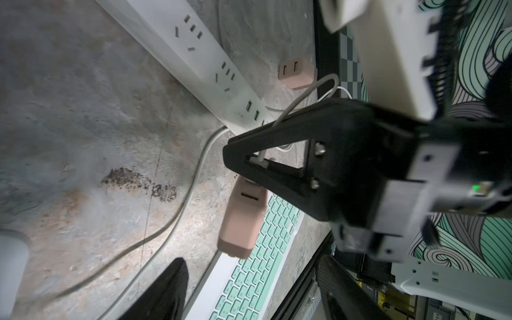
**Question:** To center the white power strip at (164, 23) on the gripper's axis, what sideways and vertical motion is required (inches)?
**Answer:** left: 2.4 / up: 4.4

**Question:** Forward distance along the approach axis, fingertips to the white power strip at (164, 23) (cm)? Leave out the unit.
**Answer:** 8.9

